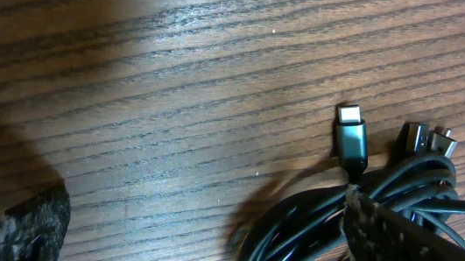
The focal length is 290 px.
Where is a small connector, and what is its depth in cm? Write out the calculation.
Pixel: (350, 126)
Edges: (337, 144), (366, 142)
Size in pixels = √((366 - 337)² + (144 - 142)²) = 29 px
Actual size ≈ 1.2 cm
Distance from the camera = focal length × actual size / size in pixels = 290 × 1.2 / 29 = 12.0 cm
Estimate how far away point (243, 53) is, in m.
0.097
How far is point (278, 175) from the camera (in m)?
0.123
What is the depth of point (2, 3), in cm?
7.1
